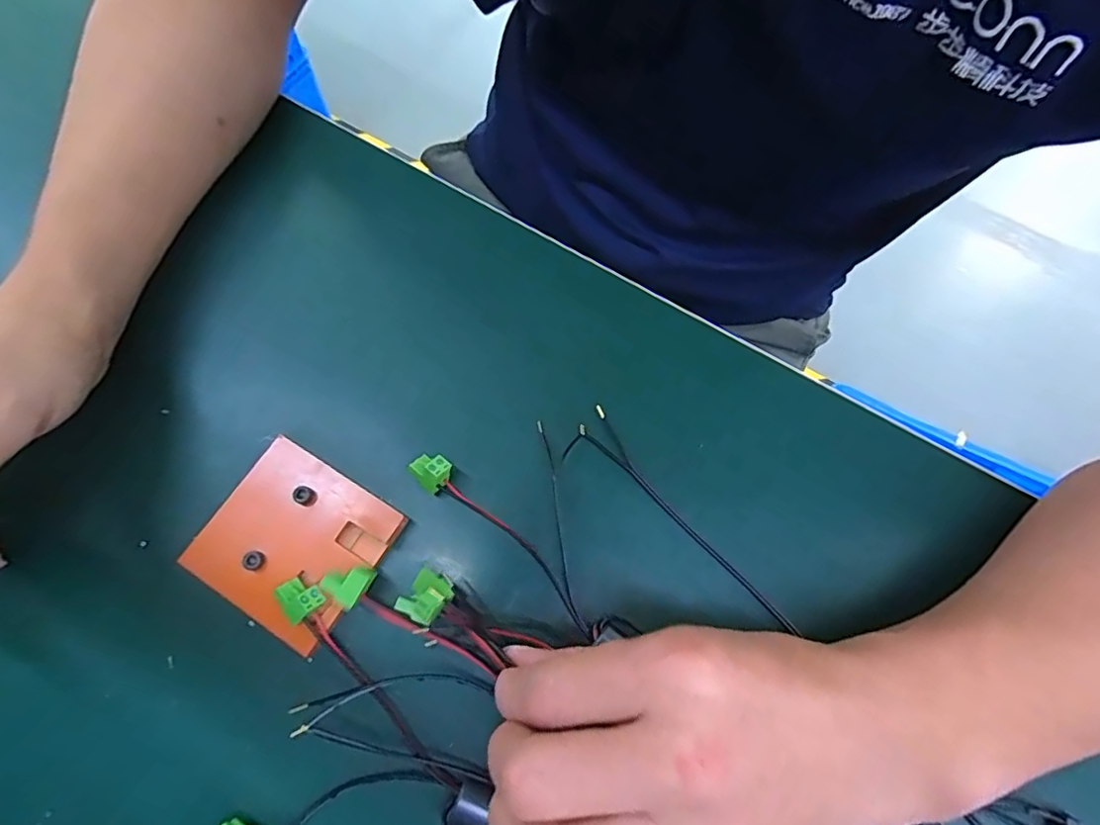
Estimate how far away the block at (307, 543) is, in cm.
26.4
